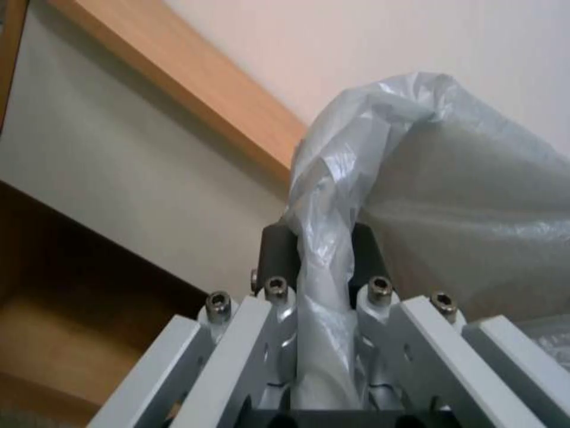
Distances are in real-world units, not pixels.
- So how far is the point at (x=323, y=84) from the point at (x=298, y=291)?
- 0.555 m.
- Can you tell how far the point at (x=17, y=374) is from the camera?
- 0.375 m.
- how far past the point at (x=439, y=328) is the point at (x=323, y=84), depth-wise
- 0.529 m.
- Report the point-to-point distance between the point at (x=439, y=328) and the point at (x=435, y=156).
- 0.057 m.
